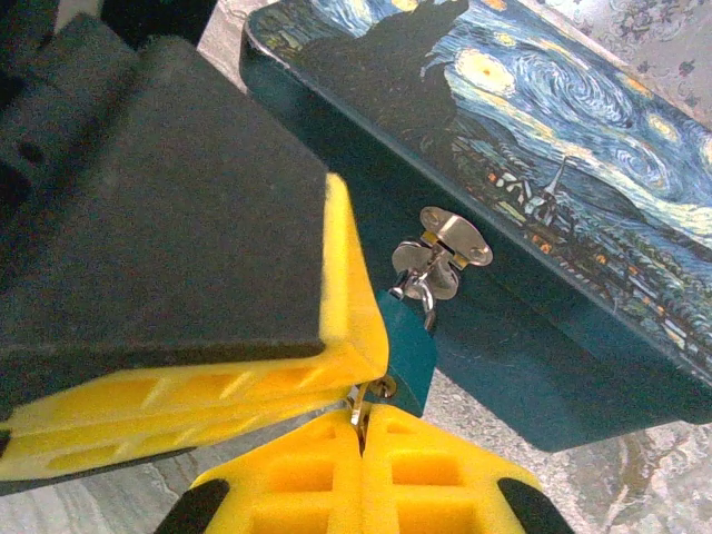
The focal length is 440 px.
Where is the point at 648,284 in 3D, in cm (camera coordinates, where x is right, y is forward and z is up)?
(7.3, 10.9, -0.5)

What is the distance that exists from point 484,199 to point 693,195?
0.265 ft

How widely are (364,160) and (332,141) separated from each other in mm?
11

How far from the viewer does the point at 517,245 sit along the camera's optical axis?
10.3 centimetres

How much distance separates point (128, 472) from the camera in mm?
117

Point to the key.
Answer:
[358, 403]

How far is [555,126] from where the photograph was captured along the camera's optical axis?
0.134m

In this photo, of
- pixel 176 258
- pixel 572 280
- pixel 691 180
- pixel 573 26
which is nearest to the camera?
pixel 176 258

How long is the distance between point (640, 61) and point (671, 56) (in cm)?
2.2

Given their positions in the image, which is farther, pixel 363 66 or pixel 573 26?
pixel 573 26

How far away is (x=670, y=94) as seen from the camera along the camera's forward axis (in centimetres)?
37.1

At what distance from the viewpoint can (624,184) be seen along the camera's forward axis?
0.421 feet

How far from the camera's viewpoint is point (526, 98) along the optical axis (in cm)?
13.7

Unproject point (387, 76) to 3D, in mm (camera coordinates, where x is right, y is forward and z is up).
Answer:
(8, 121, 53)

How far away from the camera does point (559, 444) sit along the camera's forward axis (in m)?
0.149

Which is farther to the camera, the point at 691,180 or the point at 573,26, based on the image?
the point at 573,26

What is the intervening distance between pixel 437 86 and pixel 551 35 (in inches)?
2.90

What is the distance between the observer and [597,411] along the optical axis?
0.127 meters
